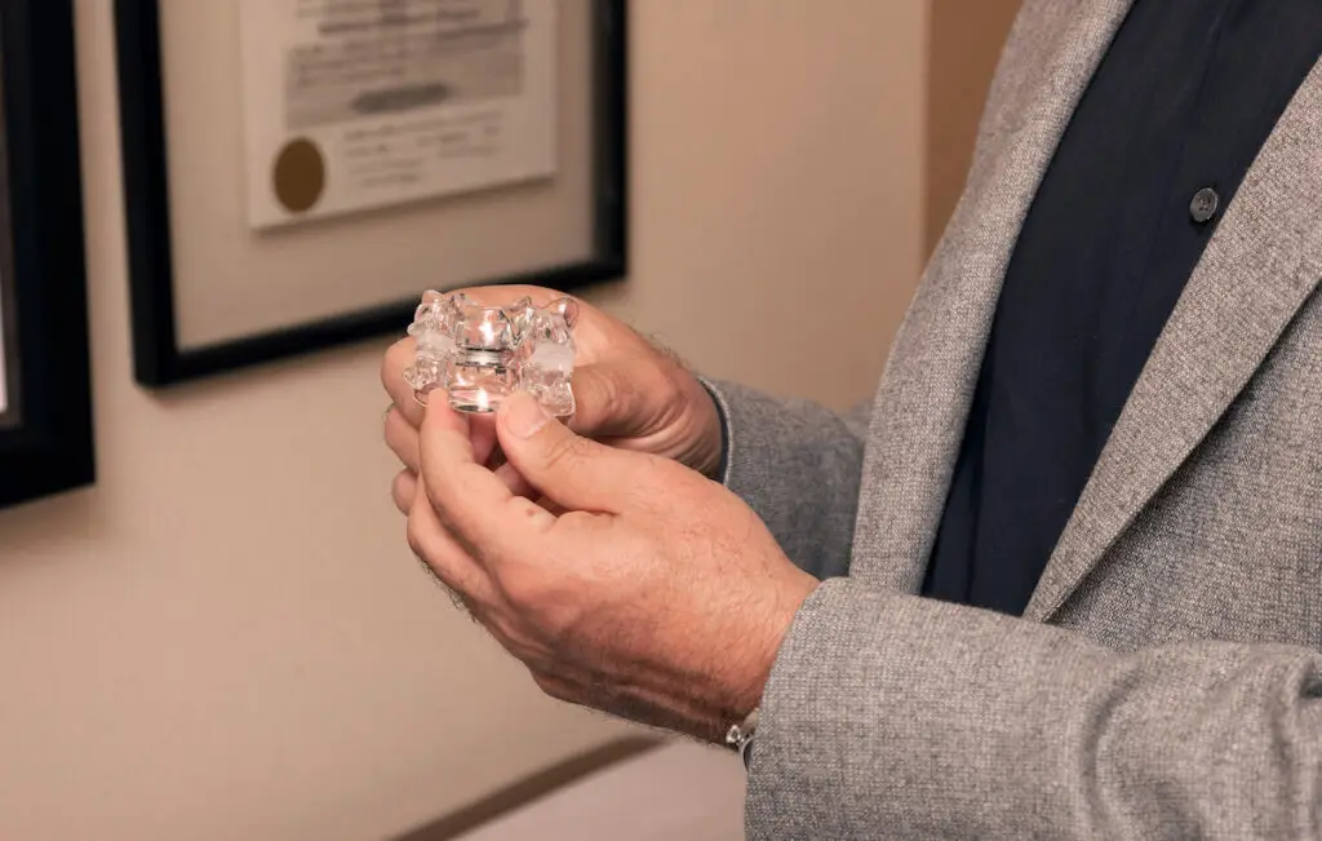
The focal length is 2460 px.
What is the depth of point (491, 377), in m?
0.94
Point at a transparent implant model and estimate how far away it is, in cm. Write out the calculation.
Location: (493, 352)
Opposite edges: (417, 346), (572, 357)
Size in the image = sqrt((572 - 417)^2 + (357 - 346)^2) = 155 px
Physical size ≈ 6.0 cm
Depth = focal length * physical size / size in the image = 2460 * 6.0 / 155 = 95.2 cm
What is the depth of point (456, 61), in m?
1.38
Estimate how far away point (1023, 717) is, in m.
0.83
